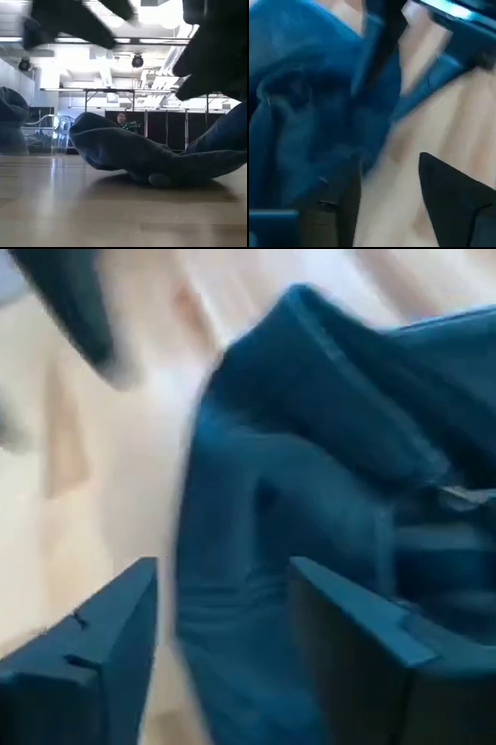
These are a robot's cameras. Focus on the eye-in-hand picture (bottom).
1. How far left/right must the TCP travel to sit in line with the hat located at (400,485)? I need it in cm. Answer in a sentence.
The arm's lateral step to align the jaws with the hat located at (400,485) is 6.5 centimeters to the right.
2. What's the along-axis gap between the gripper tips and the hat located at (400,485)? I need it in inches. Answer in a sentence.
The forward offset of the hat located at (400,485) from the gripper's fingertips along the tool axis is 2.2 inches.
